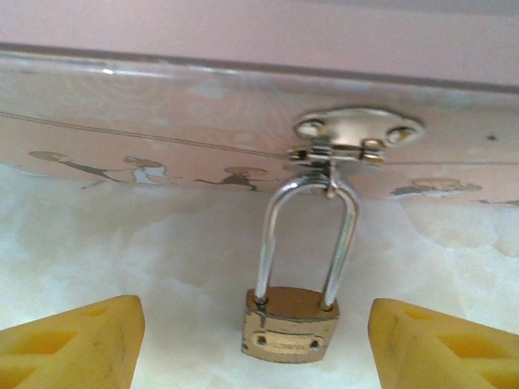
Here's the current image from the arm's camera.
[request] Compute the distance from the fingertips to the padlock at 290,324. Report lengths in inches.
[reply] 0.5in.
[request] the move, not forward, that aims the claw at the metal hasp at 357,134, in inches?
[reply] Right by 0.7in and up by 2.2in.
[request] What translation, sideways and vertical only, points the jaws at the pink tin at 162,105, in inches?
[reply] Left by 0.7in and up by 2.4in.
